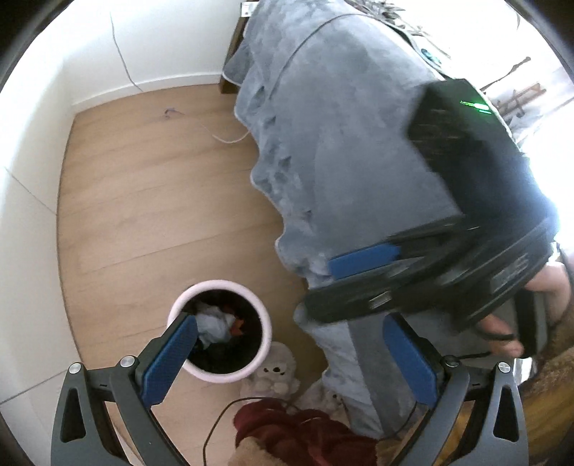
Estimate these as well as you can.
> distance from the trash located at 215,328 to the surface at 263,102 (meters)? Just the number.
0.472
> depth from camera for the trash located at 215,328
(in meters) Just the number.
0.406
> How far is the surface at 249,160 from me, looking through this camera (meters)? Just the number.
0.620
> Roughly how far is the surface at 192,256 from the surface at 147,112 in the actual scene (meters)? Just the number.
0.533
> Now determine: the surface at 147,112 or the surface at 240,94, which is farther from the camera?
surface at 147,112
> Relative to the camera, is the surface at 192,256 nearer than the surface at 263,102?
No.
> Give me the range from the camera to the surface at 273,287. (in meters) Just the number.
0.563
